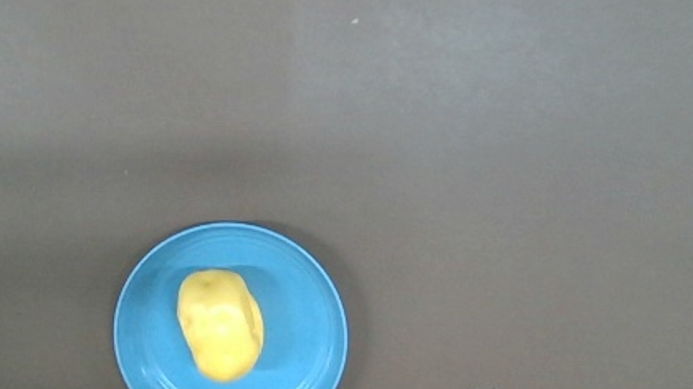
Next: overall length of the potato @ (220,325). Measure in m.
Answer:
0.089
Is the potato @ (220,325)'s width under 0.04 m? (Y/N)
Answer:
N
